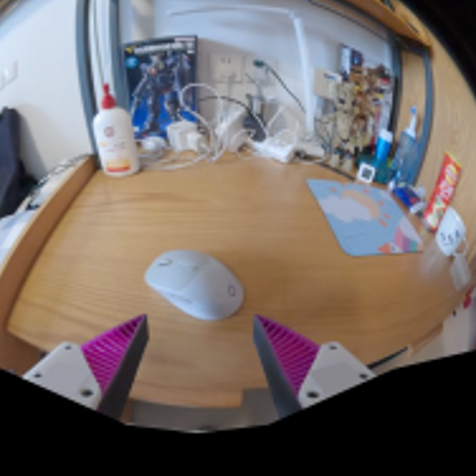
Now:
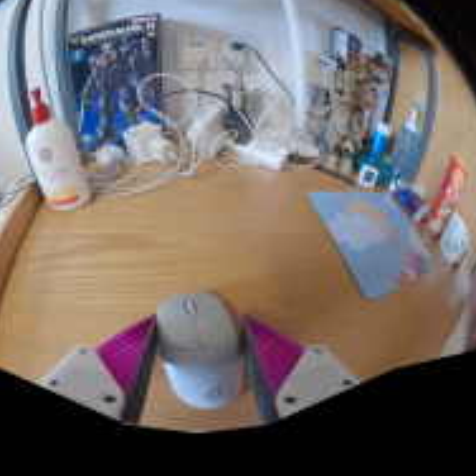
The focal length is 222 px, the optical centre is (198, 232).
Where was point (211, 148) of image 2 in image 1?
[231, 141]
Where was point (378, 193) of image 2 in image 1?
[375, 188]
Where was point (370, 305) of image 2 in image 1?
[350, 258]
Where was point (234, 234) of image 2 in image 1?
[243, 198]
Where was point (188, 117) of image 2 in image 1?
[217, 118]
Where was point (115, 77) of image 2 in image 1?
[162, 83]
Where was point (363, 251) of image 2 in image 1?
[348, 223]
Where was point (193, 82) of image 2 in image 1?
[222, 91]
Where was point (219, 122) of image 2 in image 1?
[240, 123]
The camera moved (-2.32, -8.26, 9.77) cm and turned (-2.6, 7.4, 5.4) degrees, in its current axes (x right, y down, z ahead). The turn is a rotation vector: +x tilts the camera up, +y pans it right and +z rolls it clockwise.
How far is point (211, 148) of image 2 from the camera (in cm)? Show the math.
In image 1: (231, 141)
Lens distortion: too large to triangulate
Estimated depth ≈ 37.2 cm
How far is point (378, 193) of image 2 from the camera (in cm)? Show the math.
In image 1: (375, 188)
Lens distortion: too large to triangulate
Estimated depth ≈ 35.6 cm
